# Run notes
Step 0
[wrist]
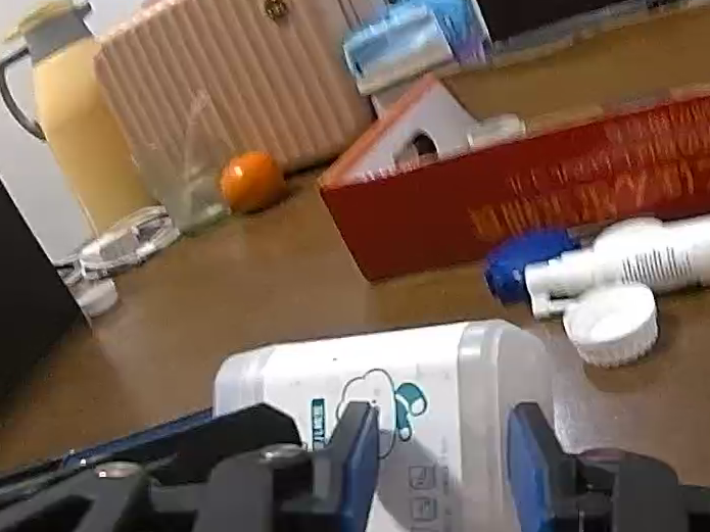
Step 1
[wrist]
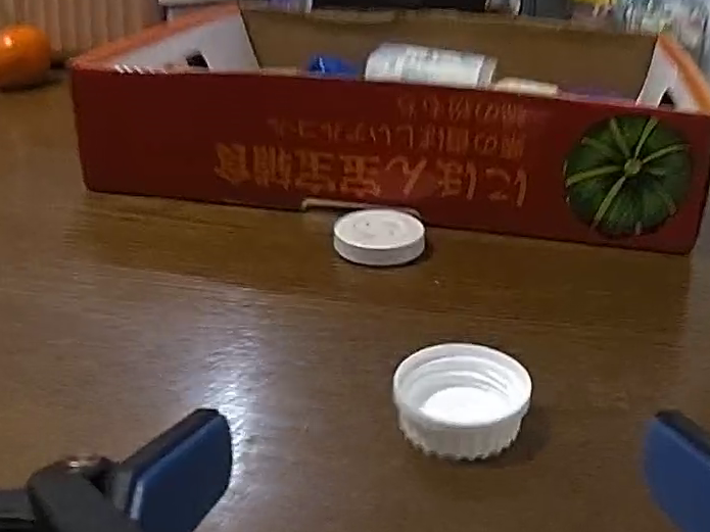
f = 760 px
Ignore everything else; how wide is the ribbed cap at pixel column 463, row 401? 1.6 inches
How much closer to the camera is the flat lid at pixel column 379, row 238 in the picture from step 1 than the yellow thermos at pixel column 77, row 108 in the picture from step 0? 19.8 inches
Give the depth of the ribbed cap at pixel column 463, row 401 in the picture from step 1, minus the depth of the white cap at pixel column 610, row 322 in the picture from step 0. -3.7 inches
